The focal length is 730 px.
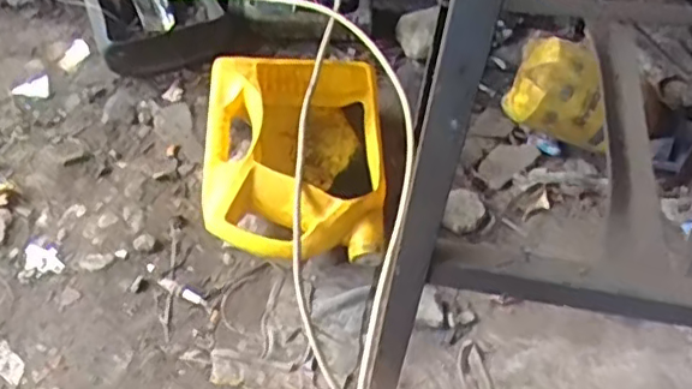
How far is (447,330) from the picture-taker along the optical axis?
2.846 ft

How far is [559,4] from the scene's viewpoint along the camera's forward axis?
875mm

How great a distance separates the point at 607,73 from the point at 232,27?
24.59 inches

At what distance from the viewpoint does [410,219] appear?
1.872 ft

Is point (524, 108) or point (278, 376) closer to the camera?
point (278, 376)

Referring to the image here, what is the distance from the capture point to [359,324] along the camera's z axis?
877mm

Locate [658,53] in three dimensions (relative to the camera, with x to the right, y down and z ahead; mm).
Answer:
(494, -223, 1144)

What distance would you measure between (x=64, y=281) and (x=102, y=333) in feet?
0.325

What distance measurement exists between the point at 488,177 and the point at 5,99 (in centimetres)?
72.2

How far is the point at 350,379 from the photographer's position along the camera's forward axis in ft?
2.720

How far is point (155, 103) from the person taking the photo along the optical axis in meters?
1.078

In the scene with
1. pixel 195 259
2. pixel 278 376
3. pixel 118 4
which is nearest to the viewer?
pixel 278 376

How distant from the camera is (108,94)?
1087 millimetres

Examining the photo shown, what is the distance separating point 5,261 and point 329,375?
449mm

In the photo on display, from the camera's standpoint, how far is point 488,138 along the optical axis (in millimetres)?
1054

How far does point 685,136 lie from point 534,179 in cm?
23.5

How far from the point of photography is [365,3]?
1.135m

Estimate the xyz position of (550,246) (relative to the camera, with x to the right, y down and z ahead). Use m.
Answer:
(0.261, 0.067, 0.923)

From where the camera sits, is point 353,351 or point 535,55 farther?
point 535,55

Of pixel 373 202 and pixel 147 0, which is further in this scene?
pixel 147 0

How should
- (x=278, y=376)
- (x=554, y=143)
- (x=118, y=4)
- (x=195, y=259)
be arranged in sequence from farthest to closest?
(x=118, y=4) > (x=554, y=143) > (x=195, y=259) > (x=278, y=376)

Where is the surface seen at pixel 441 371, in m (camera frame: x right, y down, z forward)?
(0.110, 0.205, 0.838)

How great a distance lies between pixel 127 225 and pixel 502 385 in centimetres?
51.5
